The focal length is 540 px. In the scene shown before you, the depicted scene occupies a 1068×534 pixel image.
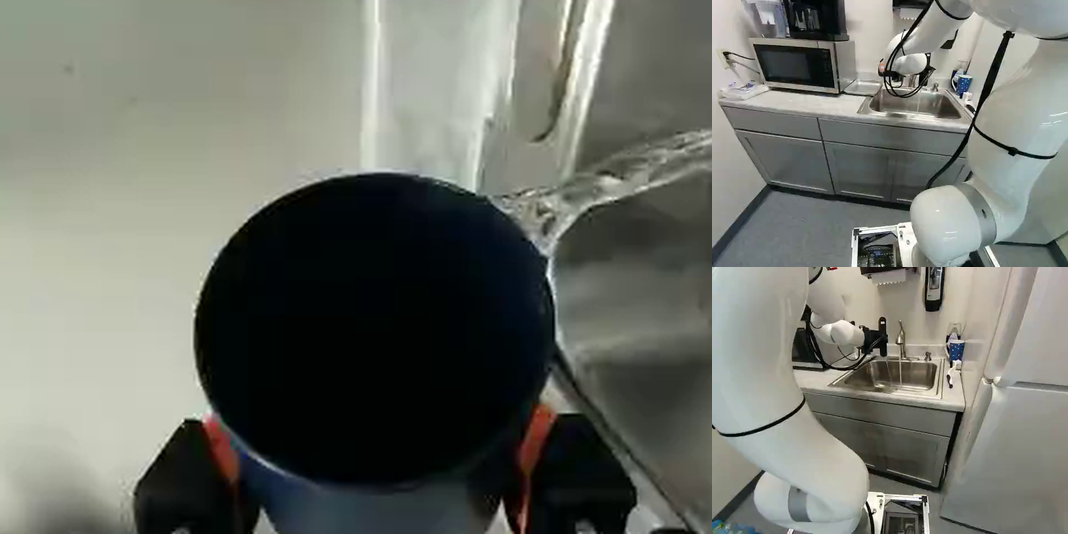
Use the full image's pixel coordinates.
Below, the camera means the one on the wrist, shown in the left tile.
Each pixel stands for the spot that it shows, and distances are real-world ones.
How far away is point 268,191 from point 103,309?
181 mm

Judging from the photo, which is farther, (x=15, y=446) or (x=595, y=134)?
(x=15, y=446)

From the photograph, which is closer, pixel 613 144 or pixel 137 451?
pixel 613 144

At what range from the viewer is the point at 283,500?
101mm

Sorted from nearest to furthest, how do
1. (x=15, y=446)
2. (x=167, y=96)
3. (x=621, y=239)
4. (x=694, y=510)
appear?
(x=694, y=510), (x=621, y=239), (x=167, y=96), (x=15, y=446)

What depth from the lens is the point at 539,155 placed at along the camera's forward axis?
37.1 centimetres

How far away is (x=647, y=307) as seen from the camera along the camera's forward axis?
0.381 metres

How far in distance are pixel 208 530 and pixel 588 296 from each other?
1.077ft

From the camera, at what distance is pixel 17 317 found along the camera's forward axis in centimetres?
46.7

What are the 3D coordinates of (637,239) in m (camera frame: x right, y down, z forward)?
(0.198, -0.019, 0.376)

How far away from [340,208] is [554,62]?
25.8 cm

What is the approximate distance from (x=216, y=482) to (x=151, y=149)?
1.144 ft

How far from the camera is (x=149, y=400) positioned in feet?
1.801

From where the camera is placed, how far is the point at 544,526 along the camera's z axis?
0.121 m

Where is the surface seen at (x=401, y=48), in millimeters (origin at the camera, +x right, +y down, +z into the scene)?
(34, -161, 411)

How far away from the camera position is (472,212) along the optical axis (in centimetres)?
12.5

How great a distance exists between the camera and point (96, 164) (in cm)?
42.2

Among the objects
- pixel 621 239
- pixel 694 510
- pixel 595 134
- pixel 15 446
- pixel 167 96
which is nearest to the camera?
pixel 694 510

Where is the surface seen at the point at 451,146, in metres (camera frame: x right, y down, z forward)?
(0.079, -0.099, 0.455)

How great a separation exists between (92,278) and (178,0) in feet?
0.761

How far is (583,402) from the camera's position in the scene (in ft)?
1.109

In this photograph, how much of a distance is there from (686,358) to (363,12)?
334 millimetres

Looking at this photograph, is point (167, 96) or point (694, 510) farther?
point (167, 96)
